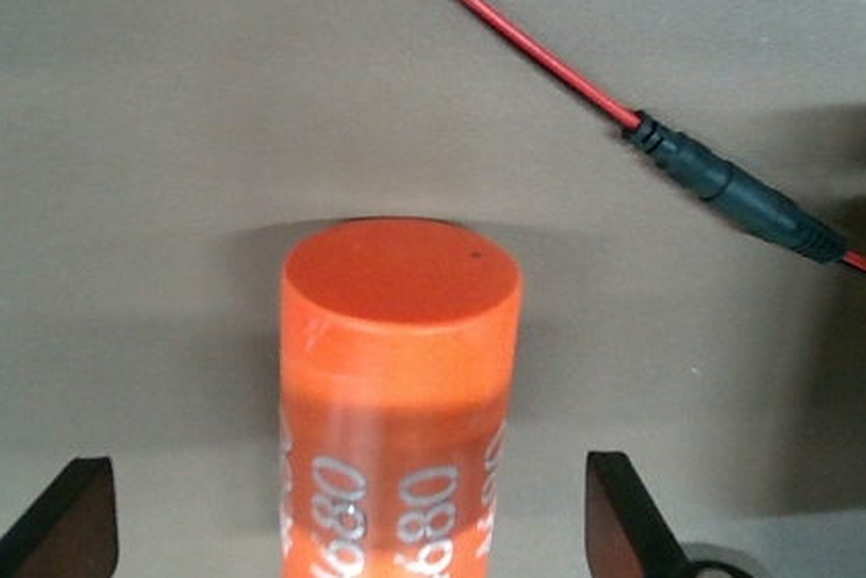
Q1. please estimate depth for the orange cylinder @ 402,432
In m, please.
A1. 0.142

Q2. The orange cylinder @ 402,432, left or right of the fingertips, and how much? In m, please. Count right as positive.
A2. 0.010

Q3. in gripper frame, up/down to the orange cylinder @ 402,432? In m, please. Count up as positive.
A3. 0.017

